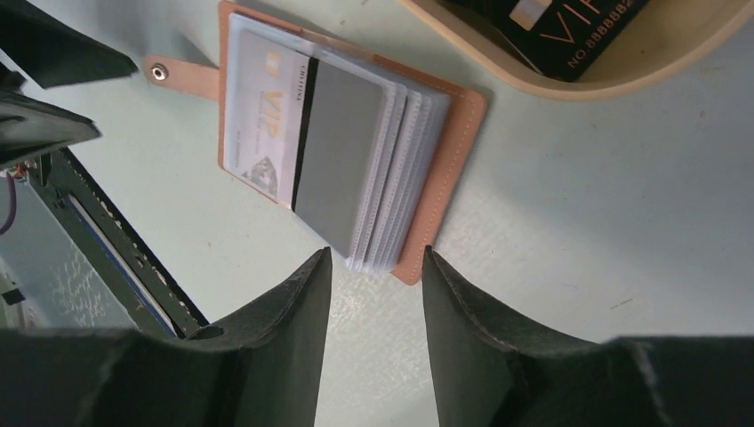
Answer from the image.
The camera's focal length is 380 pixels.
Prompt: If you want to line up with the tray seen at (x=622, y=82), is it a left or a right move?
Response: Right

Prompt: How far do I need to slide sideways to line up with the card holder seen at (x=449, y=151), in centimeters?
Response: Right: 3.2 cm

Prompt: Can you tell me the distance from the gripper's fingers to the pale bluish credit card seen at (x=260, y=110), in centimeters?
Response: 12.0 cm

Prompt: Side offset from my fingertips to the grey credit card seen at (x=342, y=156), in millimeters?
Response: Left: 16 mm

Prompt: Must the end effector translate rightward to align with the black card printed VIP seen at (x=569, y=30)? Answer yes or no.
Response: Yes

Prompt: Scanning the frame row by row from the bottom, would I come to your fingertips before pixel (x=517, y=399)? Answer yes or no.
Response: No

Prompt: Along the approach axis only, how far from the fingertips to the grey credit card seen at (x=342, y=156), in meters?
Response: 0.053 m

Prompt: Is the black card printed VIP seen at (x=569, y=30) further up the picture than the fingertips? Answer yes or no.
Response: Yes

